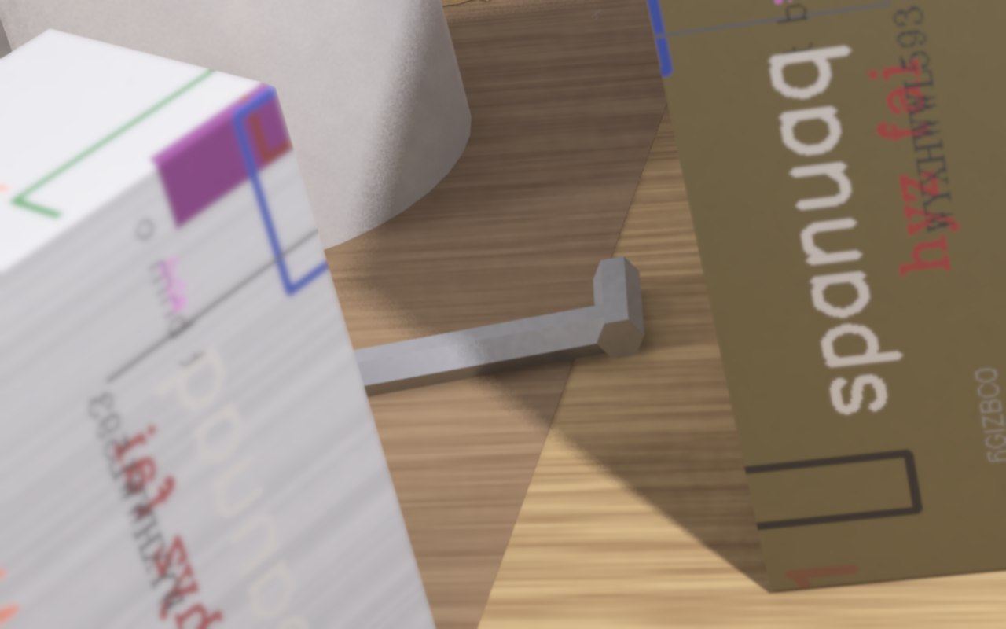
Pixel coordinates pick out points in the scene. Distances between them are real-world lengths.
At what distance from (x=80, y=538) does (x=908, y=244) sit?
6.78 inches

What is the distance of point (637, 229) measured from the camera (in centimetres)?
53.9

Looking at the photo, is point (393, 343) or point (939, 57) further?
point (393, 343)

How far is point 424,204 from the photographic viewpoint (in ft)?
1.858

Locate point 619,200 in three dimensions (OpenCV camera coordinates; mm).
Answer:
(23, -23, 550)

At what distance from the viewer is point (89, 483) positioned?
0.258 metres

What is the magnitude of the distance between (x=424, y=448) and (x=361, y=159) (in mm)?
86

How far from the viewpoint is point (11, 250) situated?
24.6 cm

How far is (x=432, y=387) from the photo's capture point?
50.7 cm

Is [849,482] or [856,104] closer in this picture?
[856,104]

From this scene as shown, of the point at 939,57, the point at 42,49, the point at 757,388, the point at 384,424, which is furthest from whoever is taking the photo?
the point at 384,424

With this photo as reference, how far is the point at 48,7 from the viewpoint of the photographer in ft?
1.760

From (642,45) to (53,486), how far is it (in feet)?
1.198

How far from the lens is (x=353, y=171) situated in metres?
0.555

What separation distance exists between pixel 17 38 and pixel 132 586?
1.003ft

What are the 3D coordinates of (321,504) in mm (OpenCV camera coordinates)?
(-19, 20, 282)

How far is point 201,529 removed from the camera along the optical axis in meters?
0.270
